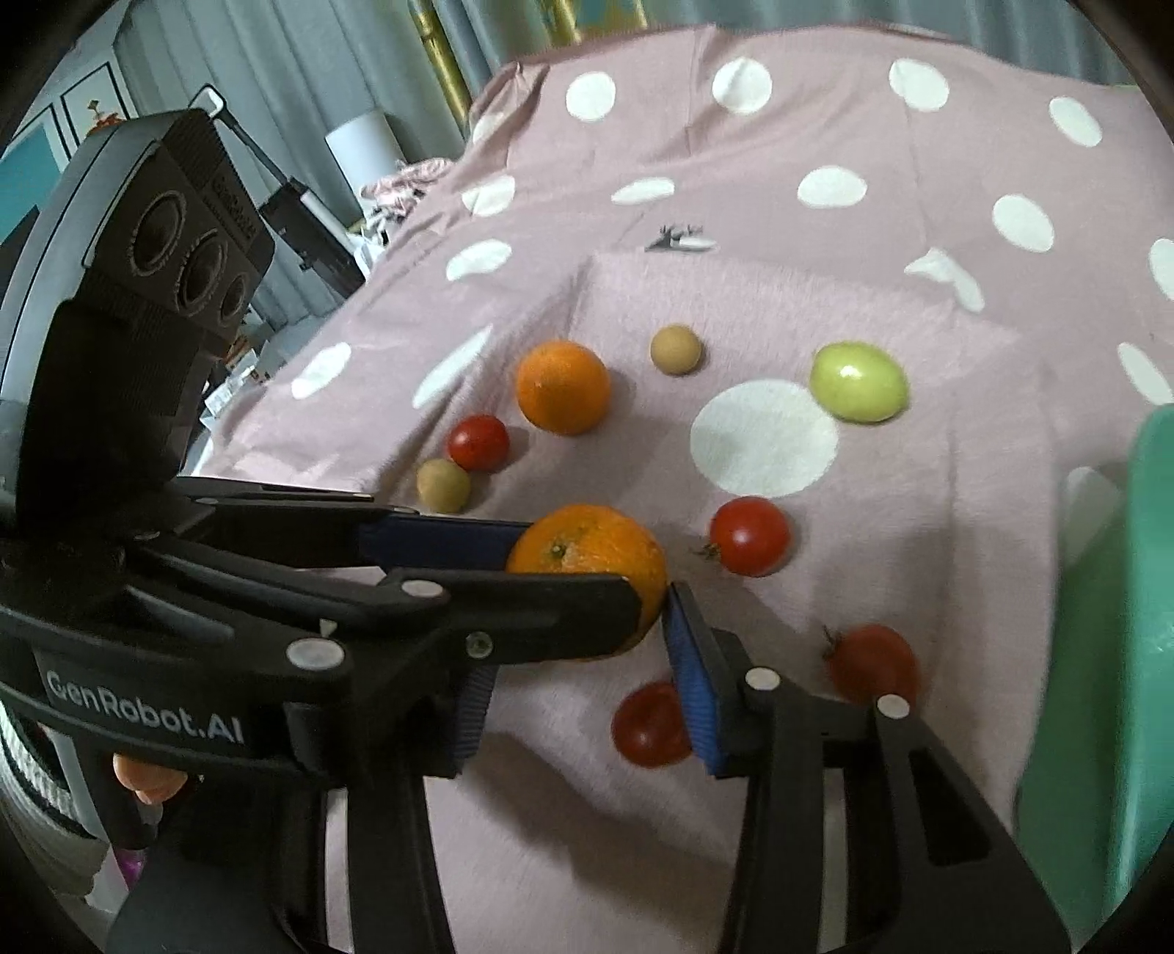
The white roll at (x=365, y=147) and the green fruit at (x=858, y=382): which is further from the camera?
I think the white roll.

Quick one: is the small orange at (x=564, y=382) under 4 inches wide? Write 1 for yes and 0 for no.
1

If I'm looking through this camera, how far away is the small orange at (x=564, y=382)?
Roughly 7.9 inches.

